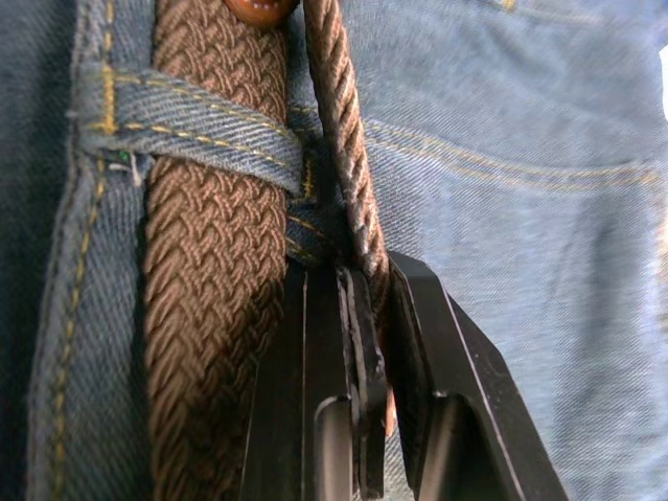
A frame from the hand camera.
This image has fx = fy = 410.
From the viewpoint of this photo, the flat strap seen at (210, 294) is 71 mm away.
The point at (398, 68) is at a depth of 115 mm.
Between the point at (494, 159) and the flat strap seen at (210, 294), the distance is 97 mm.
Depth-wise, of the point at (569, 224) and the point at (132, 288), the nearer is the point at (132, 288).
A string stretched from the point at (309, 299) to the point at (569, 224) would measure 104 mm.
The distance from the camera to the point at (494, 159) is 127 mm.
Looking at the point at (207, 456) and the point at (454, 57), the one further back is the point at (454, 57).
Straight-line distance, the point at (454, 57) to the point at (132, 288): 112 mm.
